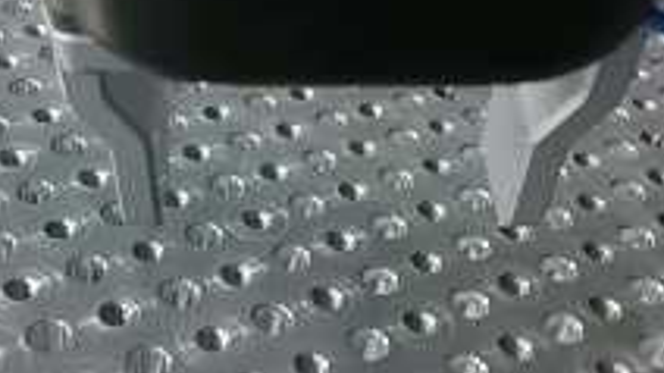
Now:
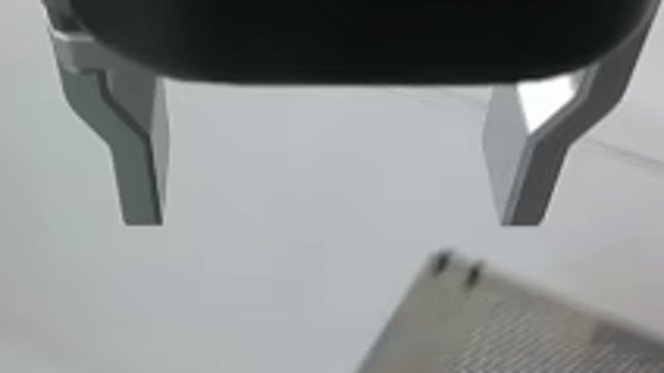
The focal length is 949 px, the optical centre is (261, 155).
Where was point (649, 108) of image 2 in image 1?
out of view
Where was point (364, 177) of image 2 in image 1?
out of view
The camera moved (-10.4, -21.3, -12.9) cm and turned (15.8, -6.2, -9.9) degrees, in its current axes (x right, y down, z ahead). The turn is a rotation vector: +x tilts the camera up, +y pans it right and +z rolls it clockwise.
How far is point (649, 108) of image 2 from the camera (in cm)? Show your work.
In image 1: out of view, so can't triangulate
Estimated depth ~ 144.3 cm
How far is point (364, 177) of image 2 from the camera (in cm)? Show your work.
In image 1: out of view, so can't triangulate
Estimated depth ~ 139.4 cm
